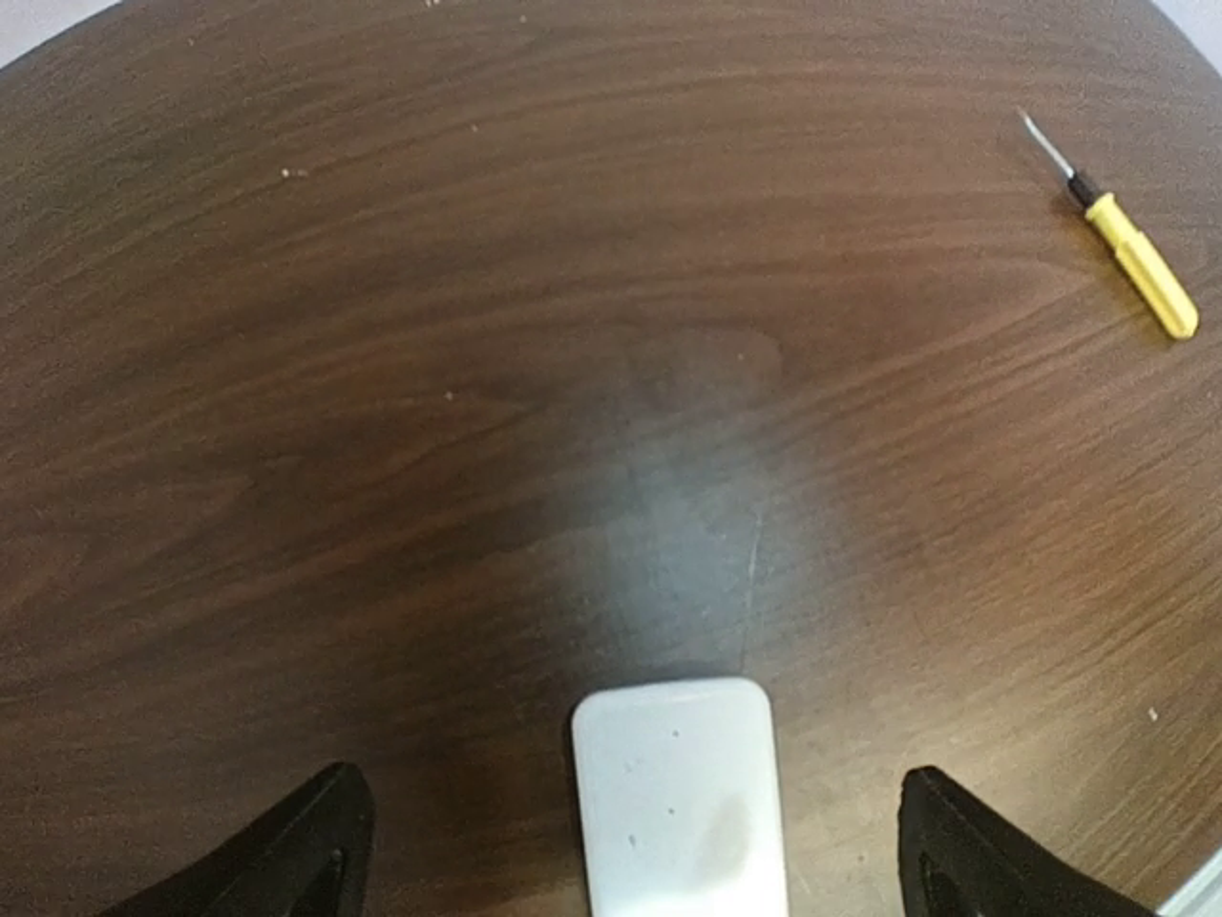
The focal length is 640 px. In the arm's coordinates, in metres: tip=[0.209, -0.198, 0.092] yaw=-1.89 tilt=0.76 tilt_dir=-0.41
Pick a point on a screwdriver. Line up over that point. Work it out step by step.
Screwdriver: pixel (1135, 249)
Going straight down, the gripper lands at: (611, 765)
Error right in the image ≈ 0.254 m
Error up in the image ≈ 0.205 m
Image right, in the arm's axes = (cos(yaw), sin(yaw)) = (cos(-1.89), sin(-1.89)) = (-0.314, -0.949)
Image up, in the arm's axes = (-sin(yaw), cos(yaw)) = (0.949, -0.314)
Move = error right × image right + error up × image up = 0.254 × (-0.314, -0.949) + 0.205 × (0.949, -0.314) = (0.115, -0.305) m
Target = tip + move = (0.209, -0.198) + (0.115, -0.305) = (0.324, -0.503) m
Distance to move = √(0.115² + (-0.305)²) = 0.326 m
Lined up before moving (within 0.02 m)? 0.326 ≥ 0.02, so no
